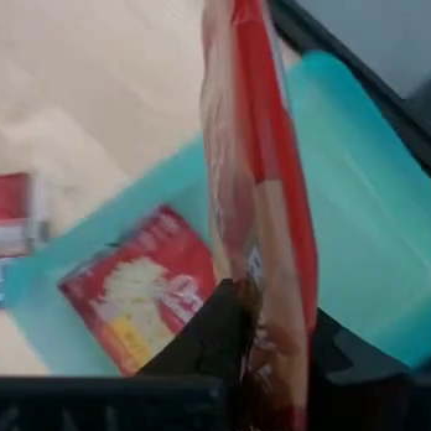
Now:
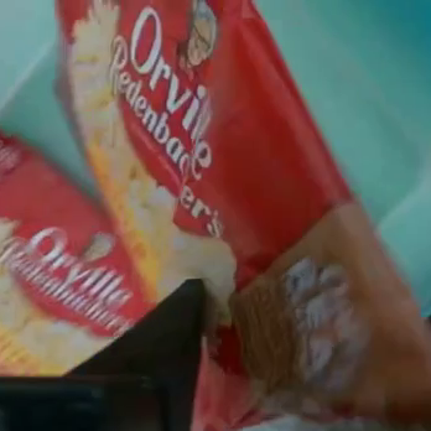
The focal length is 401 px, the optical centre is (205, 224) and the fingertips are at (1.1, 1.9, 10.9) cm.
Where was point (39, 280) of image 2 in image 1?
[174, 309]
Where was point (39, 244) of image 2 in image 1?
[179, 285]
